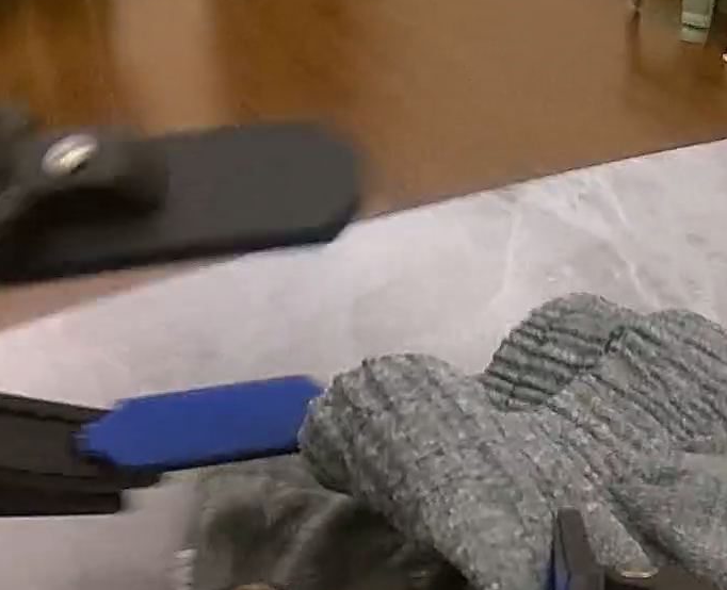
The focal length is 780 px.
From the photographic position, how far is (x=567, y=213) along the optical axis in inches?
14.48

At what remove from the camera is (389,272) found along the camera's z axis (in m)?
0.338

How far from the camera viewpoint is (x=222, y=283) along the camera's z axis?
340 millimetres

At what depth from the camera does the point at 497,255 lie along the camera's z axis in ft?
1.125

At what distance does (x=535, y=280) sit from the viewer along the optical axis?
12.91 inches

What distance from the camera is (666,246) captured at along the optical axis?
341 millimetres

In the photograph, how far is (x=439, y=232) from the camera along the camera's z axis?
1.176 feet

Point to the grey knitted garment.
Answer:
[716,441]

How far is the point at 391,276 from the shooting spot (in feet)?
1.099
